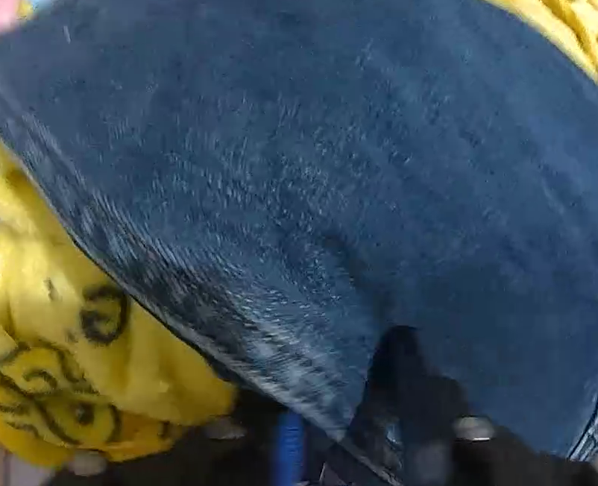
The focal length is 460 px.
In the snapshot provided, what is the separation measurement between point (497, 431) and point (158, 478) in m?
0.06

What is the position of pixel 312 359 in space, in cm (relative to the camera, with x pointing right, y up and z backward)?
(0.3, -2.4, -9.3)

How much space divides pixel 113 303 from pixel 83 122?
0.07 metres

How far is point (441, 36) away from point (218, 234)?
0.09m

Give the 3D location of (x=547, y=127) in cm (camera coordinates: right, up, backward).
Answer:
(8.0, 3.7, -12.9)

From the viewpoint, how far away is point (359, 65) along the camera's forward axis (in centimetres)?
11.0

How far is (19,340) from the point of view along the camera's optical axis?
146mm

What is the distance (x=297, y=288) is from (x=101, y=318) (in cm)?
8.4

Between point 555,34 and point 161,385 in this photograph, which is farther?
point 555,34

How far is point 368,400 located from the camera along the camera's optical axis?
100mm

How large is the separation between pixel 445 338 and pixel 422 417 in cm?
4.0

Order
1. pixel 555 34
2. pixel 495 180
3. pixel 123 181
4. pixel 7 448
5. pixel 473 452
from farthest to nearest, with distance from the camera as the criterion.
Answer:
1. pixel 555 34
2. pixel 7 448
3. pixel 495 180
4. pixel 123 181
5. pixel 473 452

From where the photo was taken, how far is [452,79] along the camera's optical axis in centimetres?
11.7

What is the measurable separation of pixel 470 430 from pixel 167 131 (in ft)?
0.29

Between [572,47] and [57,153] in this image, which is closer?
[57,153]

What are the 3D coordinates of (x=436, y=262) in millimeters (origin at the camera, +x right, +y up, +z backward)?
(34, -5, -110)

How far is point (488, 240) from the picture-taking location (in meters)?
0.11

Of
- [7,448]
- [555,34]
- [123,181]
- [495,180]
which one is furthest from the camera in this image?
[555,34]

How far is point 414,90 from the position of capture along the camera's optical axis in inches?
4.39

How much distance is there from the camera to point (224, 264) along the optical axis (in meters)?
0.09

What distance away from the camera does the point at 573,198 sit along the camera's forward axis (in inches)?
5.01

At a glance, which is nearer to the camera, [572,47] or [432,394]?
[432,394]

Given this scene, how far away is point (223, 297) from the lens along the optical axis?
8.9 cm
